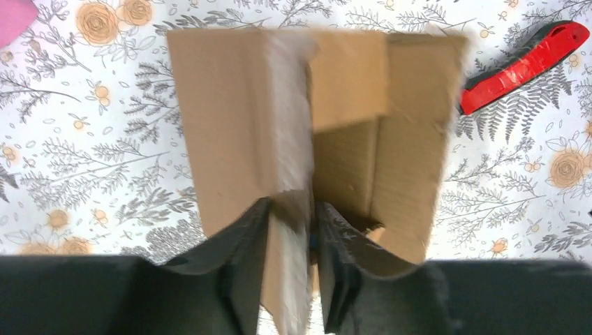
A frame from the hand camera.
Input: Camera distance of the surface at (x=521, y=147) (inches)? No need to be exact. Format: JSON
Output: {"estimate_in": 13}
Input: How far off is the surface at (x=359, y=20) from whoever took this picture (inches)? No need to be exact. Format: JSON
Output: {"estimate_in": 12}
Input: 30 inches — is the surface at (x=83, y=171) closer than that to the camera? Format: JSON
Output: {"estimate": true}
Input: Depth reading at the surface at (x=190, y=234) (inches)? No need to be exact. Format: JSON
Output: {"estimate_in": 13}
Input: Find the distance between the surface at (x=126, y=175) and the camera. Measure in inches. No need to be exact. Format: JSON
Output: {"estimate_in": 13}
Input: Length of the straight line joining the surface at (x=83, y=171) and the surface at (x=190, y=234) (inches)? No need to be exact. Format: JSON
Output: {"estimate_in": 5}
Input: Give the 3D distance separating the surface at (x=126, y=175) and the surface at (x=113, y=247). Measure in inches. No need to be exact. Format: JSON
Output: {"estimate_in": 3}
